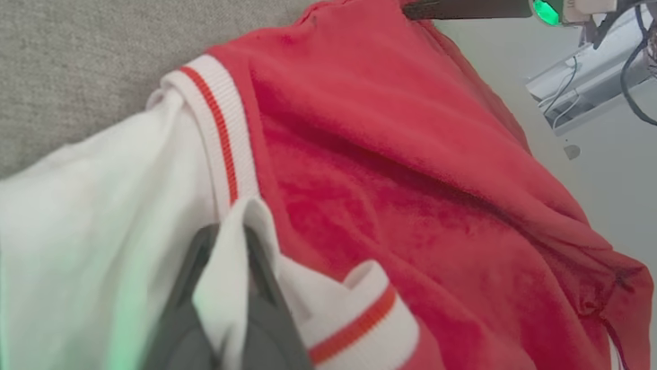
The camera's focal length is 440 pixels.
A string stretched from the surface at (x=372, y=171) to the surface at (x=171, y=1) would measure 0.10 m.
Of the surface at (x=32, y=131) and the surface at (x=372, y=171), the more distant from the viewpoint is the surface at (x=372, y=171).
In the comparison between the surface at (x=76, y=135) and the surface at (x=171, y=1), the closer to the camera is the surface at (x=76, y=135).
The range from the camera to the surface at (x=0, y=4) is 0.08 m.
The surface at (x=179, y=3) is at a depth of 0.13 m.
